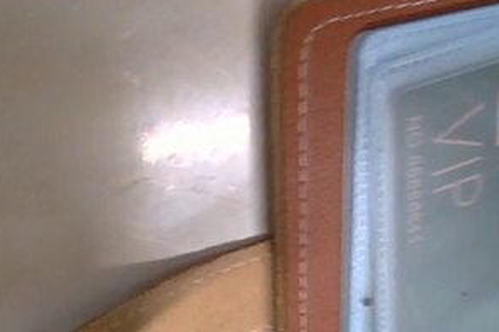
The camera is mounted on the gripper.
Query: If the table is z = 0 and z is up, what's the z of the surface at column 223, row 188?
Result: Its height is 0.0 inches.
